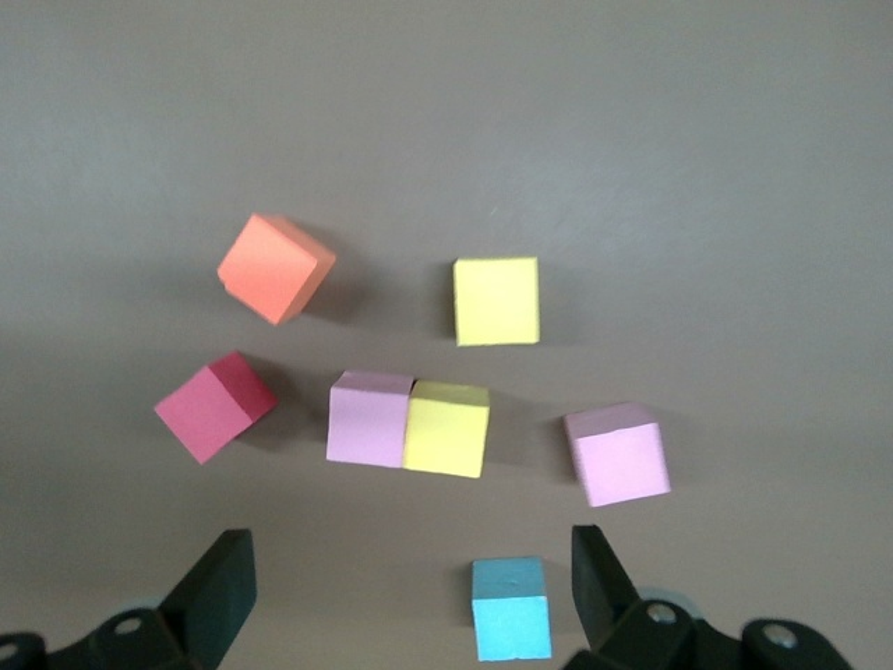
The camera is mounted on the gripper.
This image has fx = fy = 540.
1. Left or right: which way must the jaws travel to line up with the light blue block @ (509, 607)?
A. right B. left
A.
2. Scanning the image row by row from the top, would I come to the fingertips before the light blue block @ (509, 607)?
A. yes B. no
A.
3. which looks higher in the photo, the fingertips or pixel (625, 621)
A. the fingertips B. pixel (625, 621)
A.
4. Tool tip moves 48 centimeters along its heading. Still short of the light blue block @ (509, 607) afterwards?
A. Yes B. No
B.
